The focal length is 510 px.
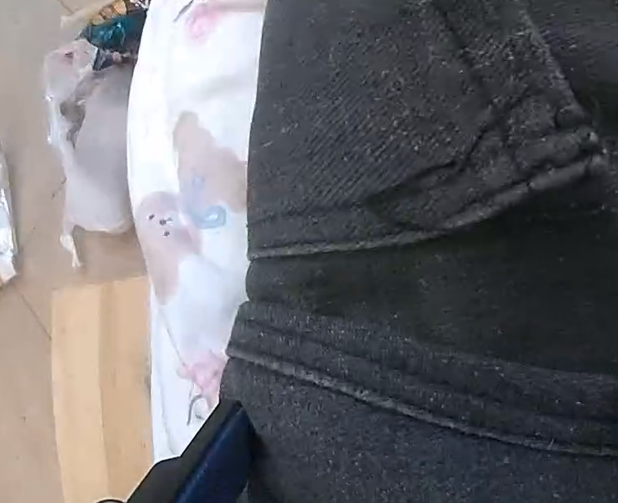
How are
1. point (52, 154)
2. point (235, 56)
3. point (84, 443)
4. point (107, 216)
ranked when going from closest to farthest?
point (235, 56), point (84, 443), point (107, 216), point (52, 154)

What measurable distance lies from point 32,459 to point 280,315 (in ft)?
2.690

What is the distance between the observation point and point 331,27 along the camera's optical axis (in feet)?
0.330

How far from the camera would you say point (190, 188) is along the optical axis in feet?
0.548

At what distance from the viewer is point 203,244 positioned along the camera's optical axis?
157 mm

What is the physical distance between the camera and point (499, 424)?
85 millimetres

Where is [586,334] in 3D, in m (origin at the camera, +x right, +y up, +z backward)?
(0.050, -0.015, -0.084)

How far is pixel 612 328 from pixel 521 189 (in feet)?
0.106

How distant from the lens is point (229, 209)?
0.158 metres

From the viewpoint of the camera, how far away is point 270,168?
11.4cm

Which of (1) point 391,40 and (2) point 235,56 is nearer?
(1) point 391,40

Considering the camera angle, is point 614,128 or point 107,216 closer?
point 614,128

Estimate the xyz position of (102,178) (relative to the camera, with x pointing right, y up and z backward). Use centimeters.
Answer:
(-29.7, 10.2, -68.3)

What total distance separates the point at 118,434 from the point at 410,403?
1.720ft

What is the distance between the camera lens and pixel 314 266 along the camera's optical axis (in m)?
0.104

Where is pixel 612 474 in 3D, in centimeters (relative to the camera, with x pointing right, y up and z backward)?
(5.6, -4.3, -7.9)

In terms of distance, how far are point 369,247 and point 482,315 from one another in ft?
0.081

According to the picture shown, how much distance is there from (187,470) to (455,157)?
0.072 meters

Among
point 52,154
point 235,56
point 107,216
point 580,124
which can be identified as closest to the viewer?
point 580,124

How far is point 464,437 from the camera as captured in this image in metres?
0.086

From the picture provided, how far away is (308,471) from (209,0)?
17.6 cm

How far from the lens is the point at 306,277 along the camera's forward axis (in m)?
0.106

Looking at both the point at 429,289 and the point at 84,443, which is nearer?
the point at 429,289
